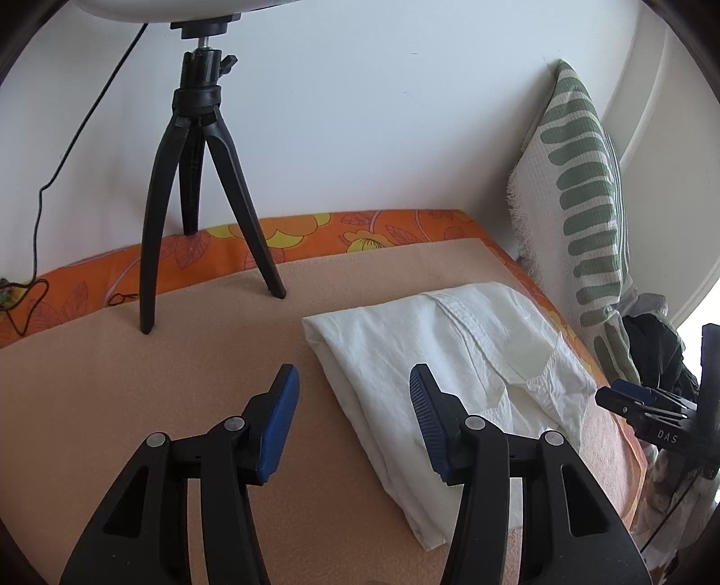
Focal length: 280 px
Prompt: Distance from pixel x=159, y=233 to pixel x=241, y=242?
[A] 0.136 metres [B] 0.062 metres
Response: [A] 0.136 metres

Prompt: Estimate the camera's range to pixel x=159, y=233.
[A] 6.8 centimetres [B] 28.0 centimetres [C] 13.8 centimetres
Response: [C] 13.8 centimetres

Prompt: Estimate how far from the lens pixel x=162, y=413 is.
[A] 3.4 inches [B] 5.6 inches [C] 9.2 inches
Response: [B] 5.6 inches

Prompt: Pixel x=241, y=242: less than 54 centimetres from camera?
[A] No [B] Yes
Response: [B] Yes

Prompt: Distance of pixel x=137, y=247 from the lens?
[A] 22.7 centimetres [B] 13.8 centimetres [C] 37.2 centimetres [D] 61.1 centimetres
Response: [A] 22.7 centimetres

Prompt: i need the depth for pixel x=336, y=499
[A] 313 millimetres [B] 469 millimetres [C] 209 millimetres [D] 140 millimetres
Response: [D] 140 millimetres

